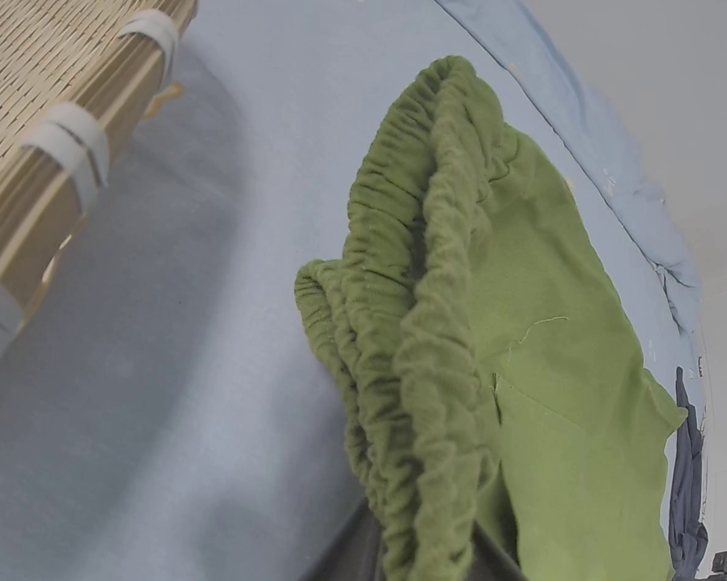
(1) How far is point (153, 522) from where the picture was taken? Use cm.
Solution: 7.0
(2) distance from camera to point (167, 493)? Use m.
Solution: 0.075
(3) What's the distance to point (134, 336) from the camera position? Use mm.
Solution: 88
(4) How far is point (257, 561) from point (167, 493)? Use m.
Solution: 0.036
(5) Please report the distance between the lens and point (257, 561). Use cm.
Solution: 7.8
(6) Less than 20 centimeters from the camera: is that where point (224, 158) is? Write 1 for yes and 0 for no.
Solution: 1
